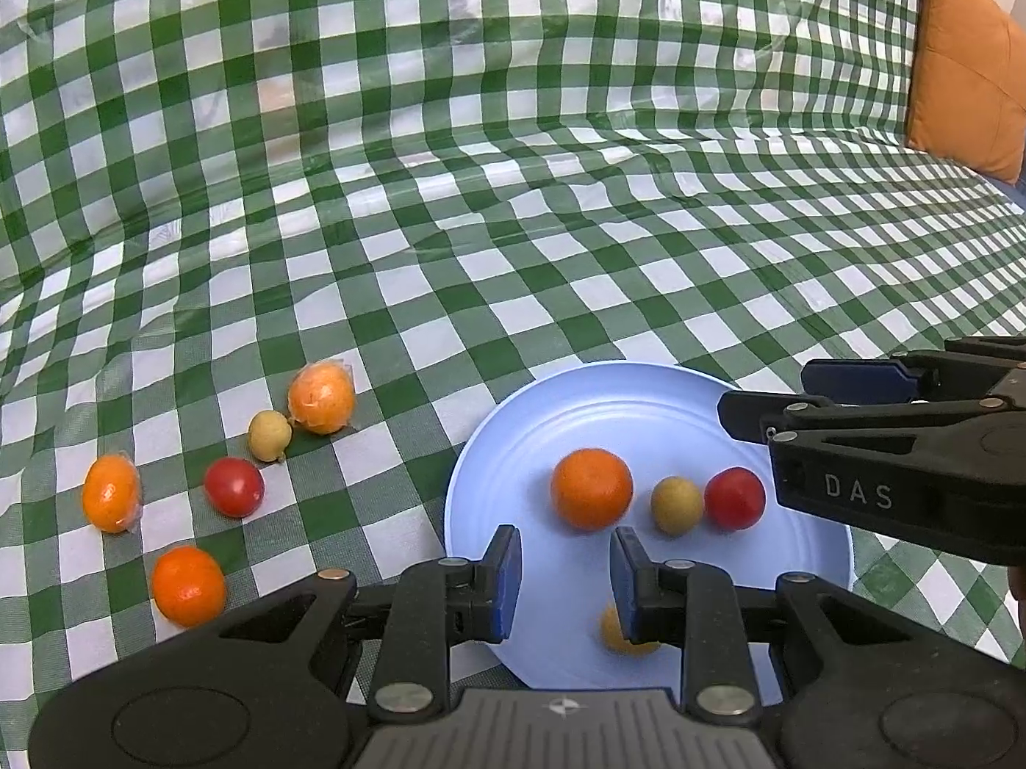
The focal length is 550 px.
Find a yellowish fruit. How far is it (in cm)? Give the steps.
Position in the image: (677, 504)
Edges: (677, 476), (677, 536)
Size in the image = 536 - 476 = 60 px
Physical size ≈ 3.0 cm
Depth = focal length * physical size / size in the image = 550 * 3.0 / 60 = 27.5 cm
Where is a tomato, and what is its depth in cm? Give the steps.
Position in the image: (734, 499)
Edges: (734, 467), (734, 530)
Size in the image = 530 - 467 = 63 px
Physical size ≈ 3.2 cm
Depth = focal length * physical size / size in the image = 550 * 3.2 / 63 = 27.9 cm
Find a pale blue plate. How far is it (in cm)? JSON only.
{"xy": [510, 446], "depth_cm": 28.0}
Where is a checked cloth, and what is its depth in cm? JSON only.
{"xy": [583, 174], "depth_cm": 47.9}
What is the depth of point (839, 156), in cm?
64.9
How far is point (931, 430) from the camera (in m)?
0.11
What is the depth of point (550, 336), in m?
0.35
